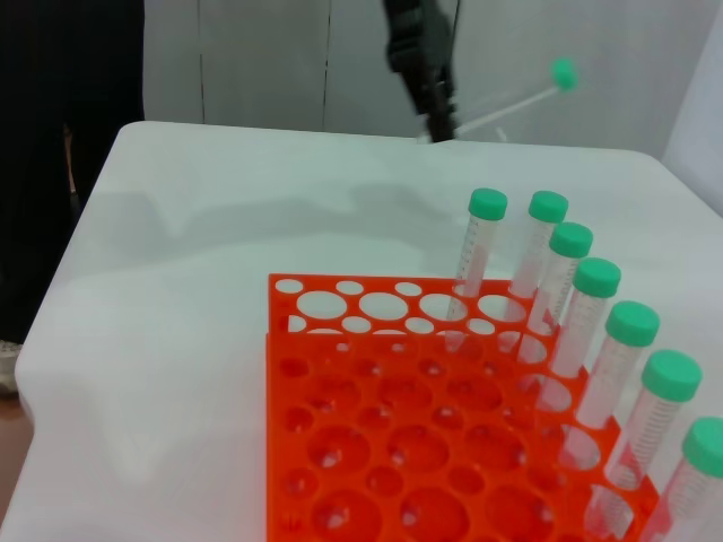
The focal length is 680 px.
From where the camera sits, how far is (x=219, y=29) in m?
1.73

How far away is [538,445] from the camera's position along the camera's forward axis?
332 millimetres

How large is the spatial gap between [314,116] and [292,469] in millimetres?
1638

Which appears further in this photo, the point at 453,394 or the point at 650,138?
the point at 650,138

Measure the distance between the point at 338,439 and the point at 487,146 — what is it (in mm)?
523

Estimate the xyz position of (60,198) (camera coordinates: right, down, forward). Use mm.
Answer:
(-575, -141, 1286)

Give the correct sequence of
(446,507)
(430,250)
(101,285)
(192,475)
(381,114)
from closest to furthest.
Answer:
1. (446,507)
2. (192,475)
3. (101,285)
4. (430,250)
5. (381,114)

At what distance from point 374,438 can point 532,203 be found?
16.5cm

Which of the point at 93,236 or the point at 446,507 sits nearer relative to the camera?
the point at 446,507

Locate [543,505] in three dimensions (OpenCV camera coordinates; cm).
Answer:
(7.7, 10.2, 30.4)

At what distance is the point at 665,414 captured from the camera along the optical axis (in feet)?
0.92

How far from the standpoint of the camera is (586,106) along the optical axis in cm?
105.0

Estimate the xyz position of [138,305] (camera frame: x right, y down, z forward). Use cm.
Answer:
(-15.4, 2.1, 46.0)

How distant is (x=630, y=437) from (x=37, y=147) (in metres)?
1.16

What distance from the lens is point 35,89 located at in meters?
1.14

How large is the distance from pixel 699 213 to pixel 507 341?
1.270 feet

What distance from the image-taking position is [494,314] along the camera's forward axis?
42.5 cm

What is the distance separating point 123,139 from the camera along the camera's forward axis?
666 millimetres

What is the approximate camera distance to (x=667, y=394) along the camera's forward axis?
27.3cm

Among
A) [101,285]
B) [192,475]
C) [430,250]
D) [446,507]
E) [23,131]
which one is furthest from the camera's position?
[23,131]

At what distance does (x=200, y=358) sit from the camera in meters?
0.42

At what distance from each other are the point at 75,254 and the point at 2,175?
31.61 inches

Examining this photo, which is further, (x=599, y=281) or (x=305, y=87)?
(x=305, y=87)
